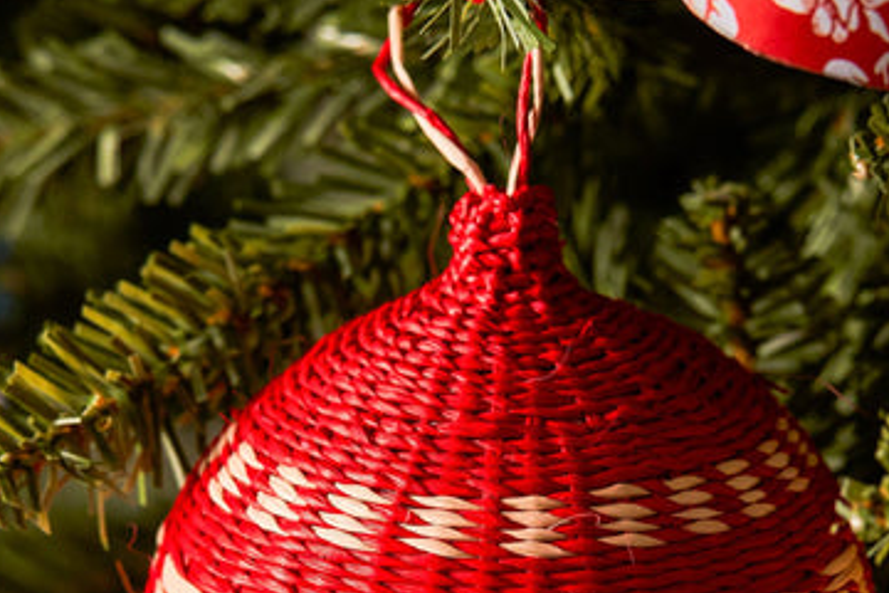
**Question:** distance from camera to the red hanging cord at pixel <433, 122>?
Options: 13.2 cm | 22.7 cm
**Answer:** 22.7 cm

